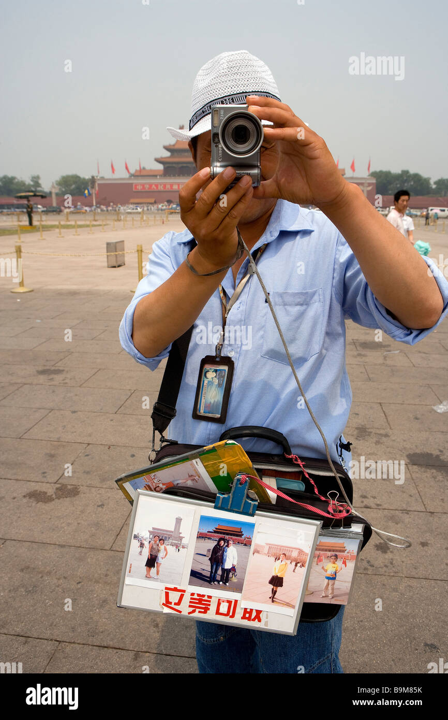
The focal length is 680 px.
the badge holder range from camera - 4.2 feet.
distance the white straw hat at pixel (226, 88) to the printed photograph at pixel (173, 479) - 2.3 feet.
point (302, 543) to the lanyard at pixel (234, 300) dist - 1.5 feet.
